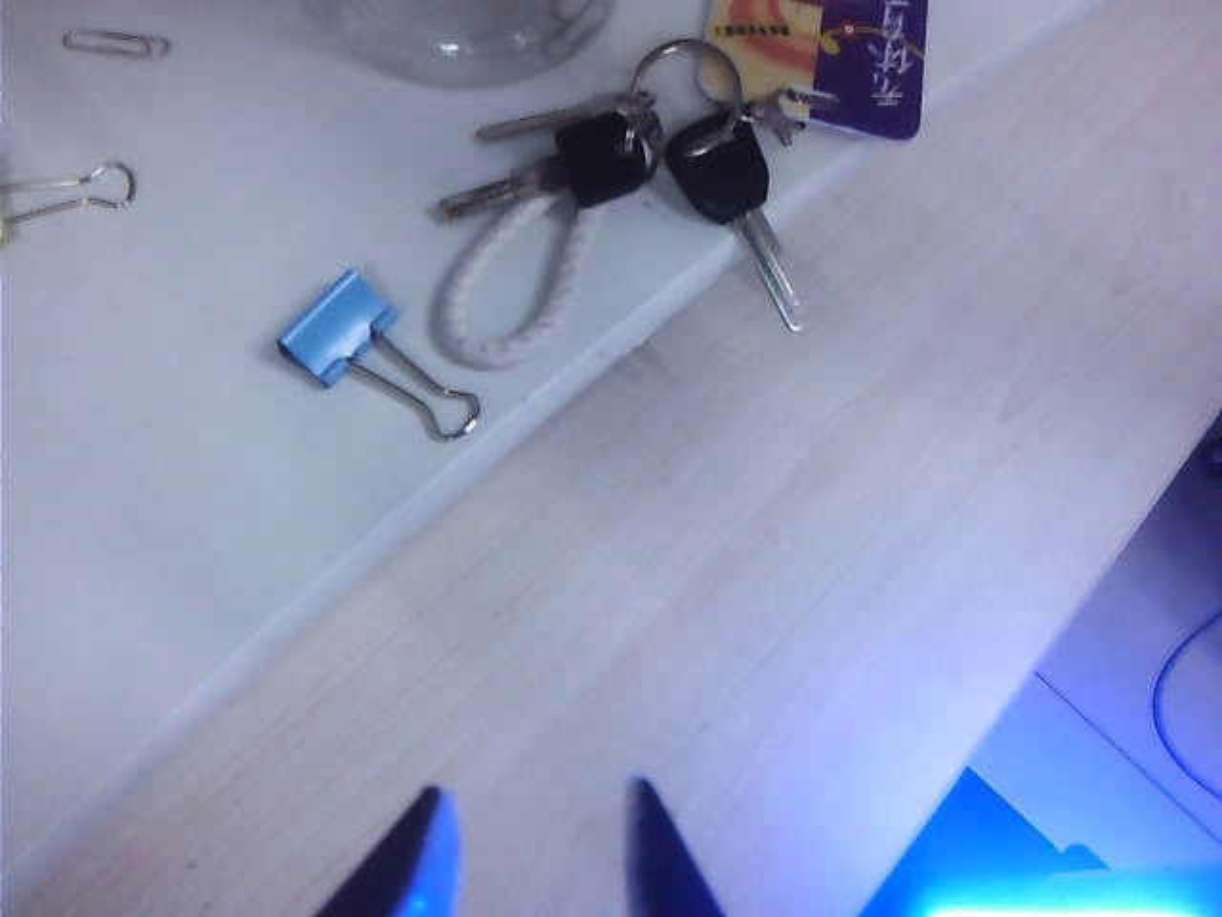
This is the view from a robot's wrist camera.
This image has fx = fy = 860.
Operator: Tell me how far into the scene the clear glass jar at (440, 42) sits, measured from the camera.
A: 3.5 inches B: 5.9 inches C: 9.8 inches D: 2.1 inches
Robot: C: 9.8 inches
